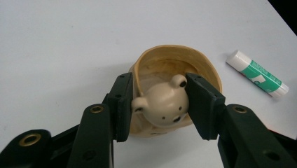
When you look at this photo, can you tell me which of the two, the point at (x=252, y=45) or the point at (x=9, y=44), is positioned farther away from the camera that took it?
The point at (x=252, y=45) is the farther one.
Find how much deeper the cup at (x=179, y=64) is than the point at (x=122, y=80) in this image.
2.1 inches more distance.
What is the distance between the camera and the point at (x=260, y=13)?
It's about 13.9 inches away.
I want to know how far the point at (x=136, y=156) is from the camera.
I'd say 6.3 inches.
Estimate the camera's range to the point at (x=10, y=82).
About 6.2 inches.
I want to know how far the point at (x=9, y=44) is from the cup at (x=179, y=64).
I get 7.6 inches.
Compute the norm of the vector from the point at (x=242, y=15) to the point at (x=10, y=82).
approx 16.4 inches
